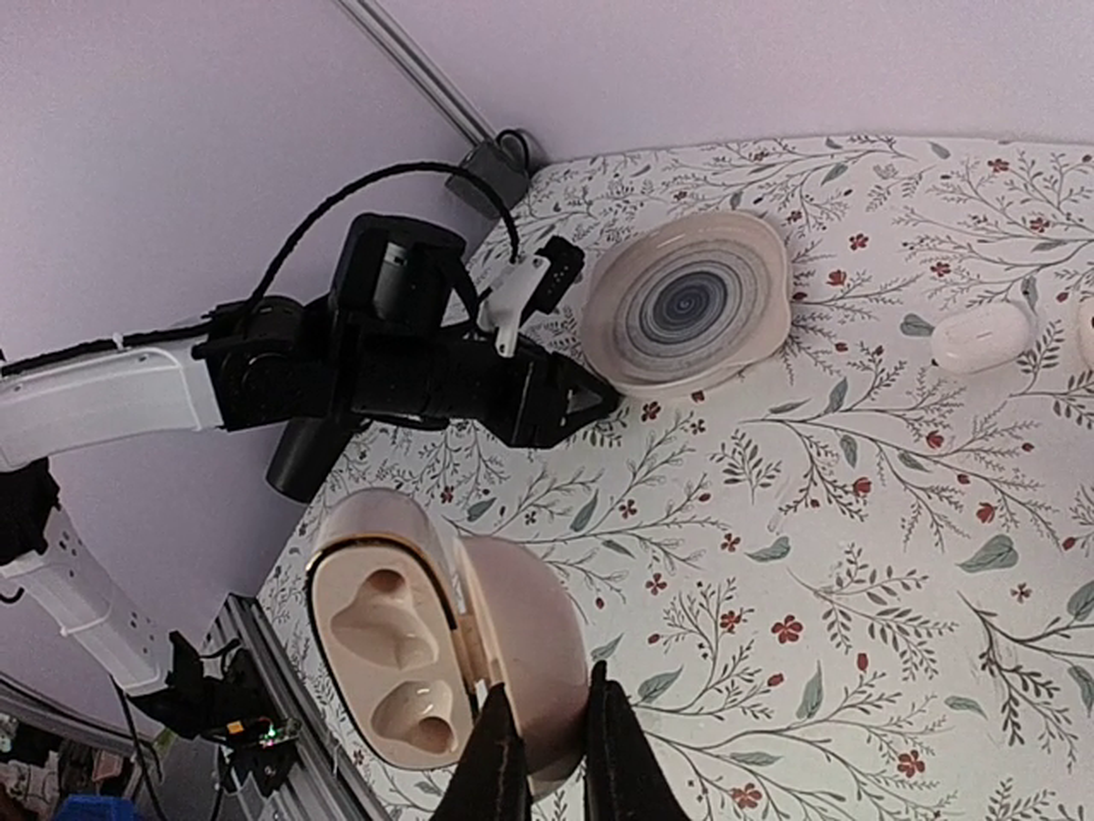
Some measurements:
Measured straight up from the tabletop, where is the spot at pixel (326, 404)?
It's 189 mm up.
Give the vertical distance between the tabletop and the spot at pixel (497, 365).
It's 106 mm up.
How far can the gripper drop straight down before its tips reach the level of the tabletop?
The tips are 238 mm up.
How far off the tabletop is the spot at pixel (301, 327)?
It's 225 mm up.
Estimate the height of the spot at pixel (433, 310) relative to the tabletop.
It's 178 mm up.
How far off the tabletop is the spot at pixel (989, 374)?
Its height is 0 mm.
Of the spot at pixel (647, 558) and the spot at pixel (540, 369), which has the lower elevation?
It's the spot at pixel (647, 558).
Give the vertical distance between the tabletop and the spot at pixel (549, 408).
It's 68 mm up.
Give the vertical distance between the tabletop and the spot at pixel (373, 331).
It's 194 mm up.
